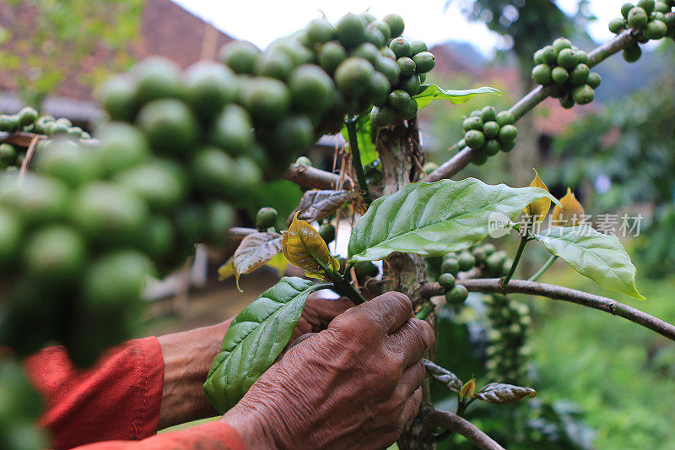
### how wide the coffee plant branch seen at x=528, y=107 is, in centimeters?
1.1

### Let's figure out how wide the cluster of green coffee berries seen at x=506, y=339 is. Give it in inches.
1.6

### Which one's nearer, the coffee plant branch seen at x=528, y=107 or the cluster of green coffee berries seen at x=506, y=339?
coffee plant branch

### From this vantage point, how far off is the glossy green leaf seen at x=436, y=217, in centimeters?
33.3

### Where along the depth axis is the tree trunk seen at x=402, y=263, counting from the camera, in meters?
0.410

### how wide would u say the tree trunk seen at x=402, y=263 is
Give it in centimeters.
2.5

